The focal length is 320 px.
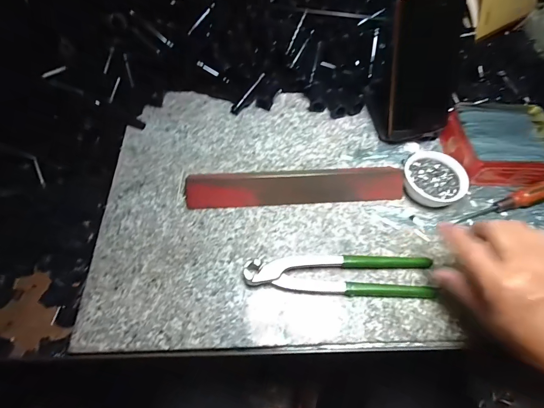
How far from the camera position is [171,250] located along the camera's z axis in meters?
0.350

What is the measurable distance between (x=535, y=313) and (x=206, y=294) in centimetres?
27.7

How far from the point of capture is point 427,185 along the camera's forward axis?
1.308ft

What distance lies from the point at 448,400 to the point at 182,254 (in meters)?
0.395

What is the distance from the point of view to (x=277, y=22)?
48.1 centimetres

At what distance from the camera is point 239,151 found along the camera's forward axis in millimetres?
426

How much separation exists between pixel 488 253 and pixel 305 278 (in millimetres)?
167

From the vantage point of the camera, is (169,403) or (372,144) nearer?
(372,144)

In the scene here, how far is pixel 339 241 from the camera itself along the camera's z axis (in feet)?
1.197

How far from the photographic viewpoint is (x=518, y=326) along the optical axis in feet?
0.786

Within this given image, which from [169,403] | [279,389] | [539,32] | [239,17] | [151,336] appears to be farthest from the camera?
[279,389]

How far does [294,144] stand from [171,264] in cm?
22.3

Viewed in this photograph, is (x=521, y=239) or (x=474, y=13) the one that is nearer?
(x=521, y=239)

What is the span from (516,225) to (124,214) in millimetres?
392

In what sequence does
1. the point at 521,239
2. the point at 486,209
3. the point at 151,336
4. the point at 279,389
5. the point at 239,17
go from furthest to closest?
the point at 279,389 > the point at 239,17 > the point at 486,209 > the point at 151,336 > the point at 521,239

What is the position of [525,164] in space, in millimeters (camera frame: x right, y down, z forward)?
(302, -48, 381)

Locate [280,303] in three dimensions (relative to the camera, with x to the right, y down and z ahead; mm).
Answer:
(8, 101, 326)

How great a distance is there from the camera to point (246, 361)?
772 millimetres

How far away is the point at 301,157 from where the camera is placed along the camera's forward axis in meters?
0.426

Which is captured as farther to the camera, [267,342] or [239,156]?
[239,156]

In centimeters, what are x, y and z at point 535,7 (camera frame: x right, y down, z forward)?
(46.1, -34.4, 55.9)

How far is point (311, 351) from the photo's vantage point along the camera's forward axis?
1.015 feet
